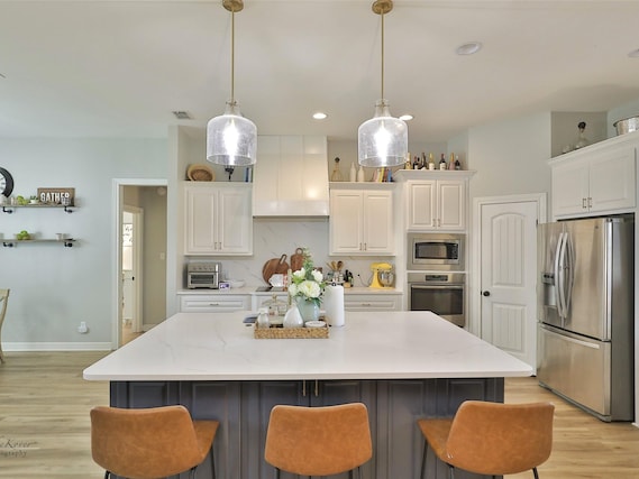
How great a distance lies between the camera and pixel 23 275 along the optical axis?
445 centimetres

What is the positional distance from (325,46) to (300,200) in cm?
204

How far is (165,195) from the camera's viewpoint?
5.80 metres

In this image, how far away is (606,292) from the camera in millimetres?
2909

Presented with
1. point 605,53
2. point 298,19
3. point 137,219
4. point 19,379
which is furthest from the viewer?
point 137,219

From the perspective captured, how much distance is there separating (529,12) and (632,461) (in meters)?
2.90

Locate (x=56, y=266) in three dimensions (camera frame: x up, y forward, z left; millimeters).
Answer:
(-349, 4485, 3392)

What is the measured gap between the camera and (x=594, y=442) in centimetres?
263

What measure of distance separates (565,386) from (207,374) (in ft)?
10.6

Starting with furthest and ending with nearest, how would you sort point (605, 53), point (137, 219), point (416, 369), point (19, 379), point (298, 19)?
point (137, 219) → point (19, 379) → point (605, 53) → point (298, 19) → point (416, 369)

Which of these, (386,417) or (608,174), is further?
(608,174)

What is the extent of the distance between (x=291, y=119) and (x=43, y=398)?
3.58m

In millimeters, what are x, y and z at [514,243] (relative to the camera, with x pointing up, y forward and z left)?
(-49, 3925, -2090)

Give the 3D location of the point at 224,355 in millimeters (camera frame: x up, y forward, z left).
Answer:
(-571, 1747, 472)

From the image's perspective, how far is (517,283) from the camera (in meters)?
3.90

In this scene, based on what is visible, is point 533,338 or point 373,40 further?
point 533,338

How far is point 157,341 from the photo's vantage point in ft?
6.54

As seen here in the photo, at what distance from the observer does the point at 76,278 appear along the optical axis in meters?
4.51

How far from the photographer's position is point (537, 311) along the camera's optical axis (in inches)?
143

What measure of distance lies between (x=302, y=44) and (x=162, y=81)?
4.27 feet

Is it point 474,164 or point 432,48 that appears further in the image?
point 474,164

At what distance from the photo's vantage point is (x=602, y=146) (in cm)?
306

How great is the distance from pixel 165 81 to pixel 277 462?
2.89 meters
